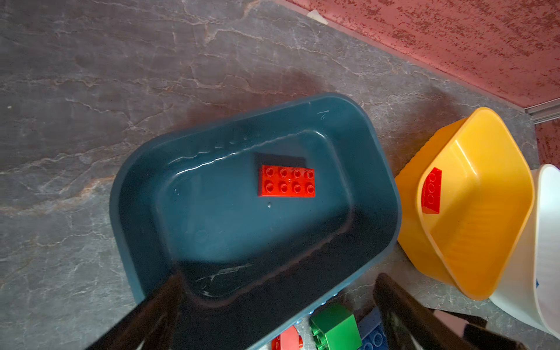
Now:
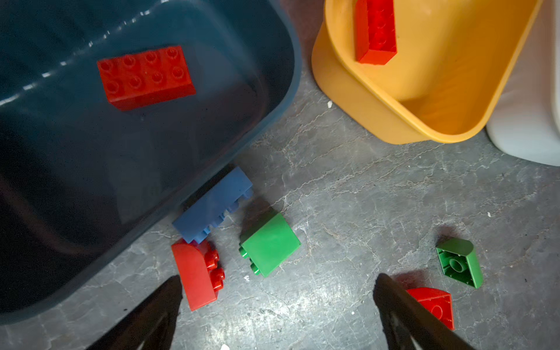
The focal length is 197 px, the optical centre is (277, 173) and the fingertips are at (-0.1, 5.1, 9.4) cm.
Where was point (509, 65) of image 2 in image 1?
[511, 249]
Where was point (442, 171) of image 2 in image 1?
[449, 302]
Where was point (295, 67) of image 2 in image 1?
[397, 225]
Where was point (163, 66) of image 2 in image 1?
[303, 182]
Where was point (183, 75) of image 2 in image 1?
[313, 192]
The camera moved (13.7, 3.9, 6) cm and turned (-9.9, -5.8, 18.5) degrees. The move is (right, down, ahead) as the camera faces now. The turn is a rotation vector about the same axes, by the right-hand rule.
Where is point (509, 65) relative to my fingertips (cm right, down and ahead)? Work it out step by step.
Match in image 1: (511, 249)
Lens distortion: small, but non-square pixels can throw off triangulation
Estimated depth ≈ 16.9 cm
Right of the camera ≈ 19.9 cm
Down from the camera ≈ -8.7 cm
Offset = (right, down, depth) - fingertips = (19.9, -8.7, 16.9) - (-0.1, 5.1, 9.4) = (20.0, -13.8, 7.5) cm
Between the fingers? no
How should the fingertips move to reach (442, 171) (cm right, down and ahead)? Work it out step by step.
Match in image 1: (449, 302)
Lens distortion: small
Corrected for the turn = (449, 302) rotated by (9.9, 5.8, -18.5) degrees = (502, 205)
Disparity in x = 502 - 442 = 60 px
Pixels from centre = 502 - 277 = 225 px
Depth = (focal length · move right - pixels from centre · move ahead) / disparity = (197 · 13.7 - 225 · 6) / 60 = (2698.9 - 1350) / 60 = 1348.9 / 60 = 22.5 cm
Right of the camera = (x - centre x) · depth / focal length = (442 - 277) · 22.5 / 197 = 18.8 cm
Down from the camera = (y - centre y) · depth / focal length = (171 - 173) · 22.5 / 197 = -0.2 cm
Offset = (right, down, depth) - fingertips = (18.8, -0.2, 22.5) - (-0.1, 5.1, 9.4) = (18.9, -5.3, 13.1) cm
Between the fingers? no
